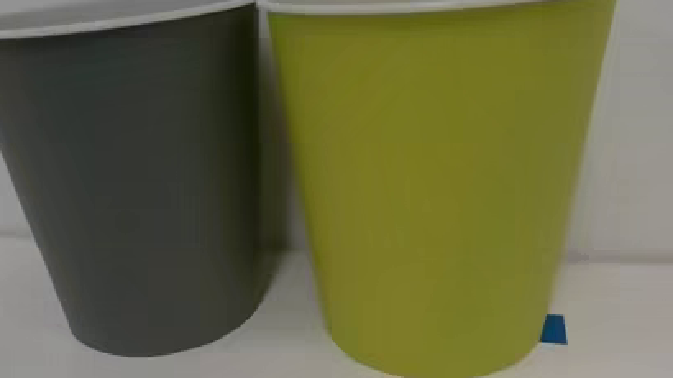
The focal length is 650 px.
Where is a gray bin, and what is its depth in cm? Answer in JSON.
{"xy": [135, 161], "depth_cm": 39.0}
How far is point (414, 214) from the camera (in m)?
0.355
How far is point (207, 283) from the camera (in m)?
0.455
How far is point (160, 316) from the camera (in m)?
0.451
